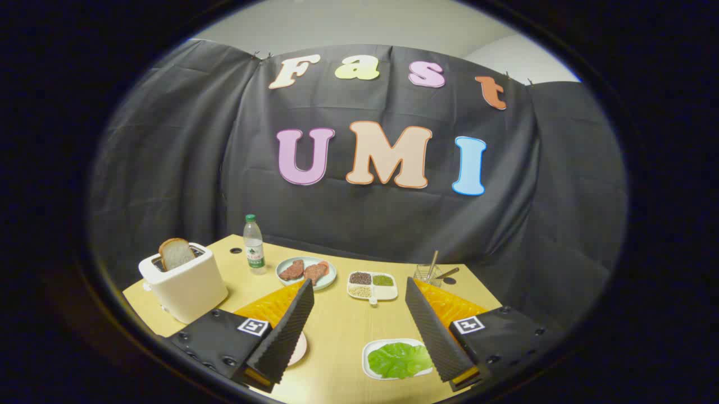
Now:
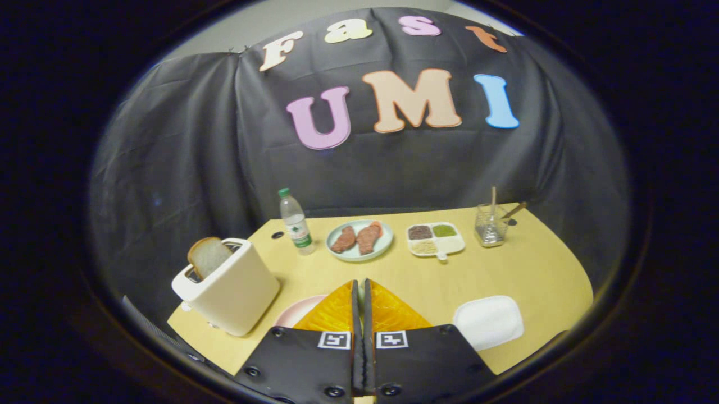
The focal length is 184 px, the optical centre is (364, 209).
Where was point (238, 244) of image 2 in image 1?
[201, 251]
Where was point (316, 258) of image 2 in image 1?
[264, 280]
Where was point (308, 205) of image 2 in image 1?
[270, 231]
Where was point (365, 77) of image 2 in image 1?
[352, 125]
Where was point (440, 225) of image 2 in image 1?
[381, 275]
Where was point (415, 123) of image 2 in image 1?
[384, 180]
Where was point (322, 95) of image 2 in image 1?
[310, 132]
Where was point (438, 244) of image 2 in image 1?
[373, 291]
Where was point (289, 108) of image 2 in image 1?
[278, 135]
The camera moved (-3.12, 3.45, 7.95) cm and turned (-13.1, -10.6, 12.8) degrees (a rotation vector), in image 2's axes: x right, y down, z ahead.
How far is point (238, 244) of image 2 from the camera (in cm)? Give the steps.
Same point in image 1: (201, 251)
Lens distortion: too large to triangulate
Depth by eye ~ 34.5 cm
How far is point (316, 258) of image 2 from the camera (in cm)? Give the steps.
Same point in image 1: (264, 280)
Lens distortion: too large to triangulate
Depth by eye ~ 52.4 cm
